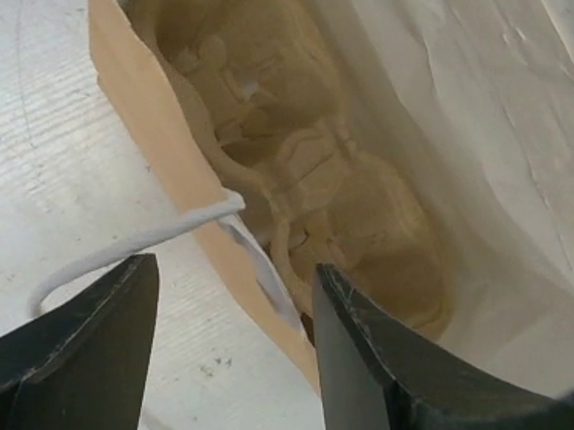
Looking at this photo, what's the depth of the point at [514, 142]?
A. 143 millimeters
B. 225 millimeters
B
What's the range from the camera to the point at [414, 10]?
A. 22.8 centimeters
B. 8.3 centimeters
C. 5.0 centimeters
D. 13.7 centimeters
A
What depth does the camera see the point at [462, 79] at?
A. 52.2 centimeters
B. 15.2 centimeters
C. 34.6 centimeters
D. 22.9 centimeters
D
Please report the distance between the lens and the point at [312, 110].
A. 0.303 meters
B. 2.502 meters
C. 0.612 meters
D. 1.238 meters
A
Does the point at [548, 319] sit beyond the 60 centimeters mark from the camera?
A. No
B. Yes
A
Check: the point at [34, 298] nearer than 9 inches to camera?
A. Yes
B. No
B
